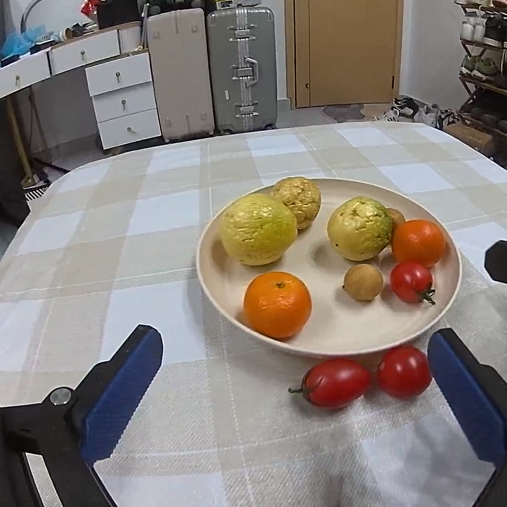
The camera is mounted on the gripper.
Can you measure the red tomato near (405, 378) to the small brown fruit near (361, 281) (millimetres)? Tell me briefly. Just about 98 mm.
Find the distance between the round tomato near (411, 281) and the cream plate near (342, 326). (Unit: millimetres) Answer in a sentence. The distance is about 71 mm.
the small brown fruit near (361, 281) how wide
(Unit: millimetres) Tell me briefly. Looks like 34 mm.
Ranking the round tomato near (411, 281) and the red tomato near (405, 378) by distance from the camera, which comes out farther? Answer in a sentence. The round tomato is farther.
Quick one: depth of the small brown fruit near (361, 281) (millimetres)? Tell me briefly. Roughly 269 mm from the viewpoint.
